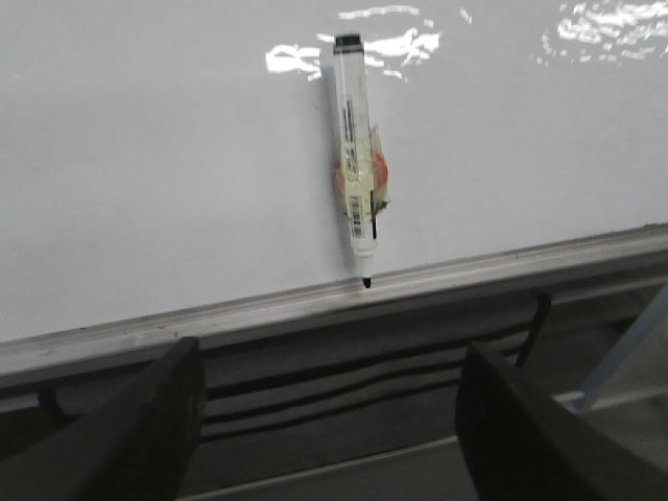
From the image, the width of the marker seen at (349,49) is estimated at 1.7 cm.
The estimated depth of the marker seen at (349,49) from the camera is 24.6 cm.
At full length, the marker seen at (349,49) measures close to 13.3 cm.
